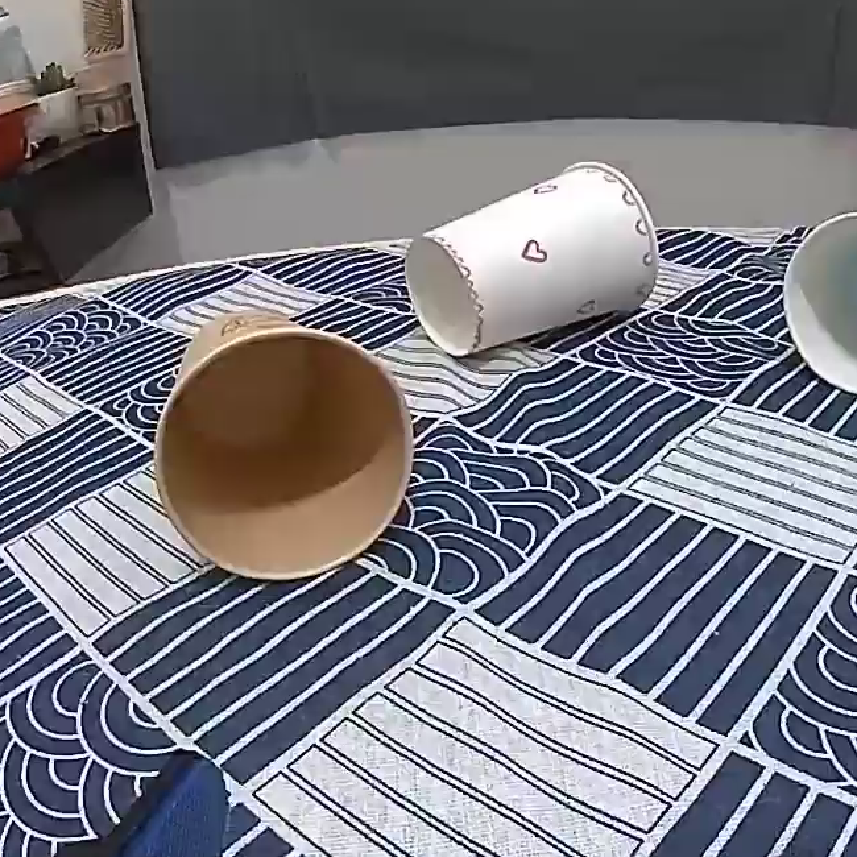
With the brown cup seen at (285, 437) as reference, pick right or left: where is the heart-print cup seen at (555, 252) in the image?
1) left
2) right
2

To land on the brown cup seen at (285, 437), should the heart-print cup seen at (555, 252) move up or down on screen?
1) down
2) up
1

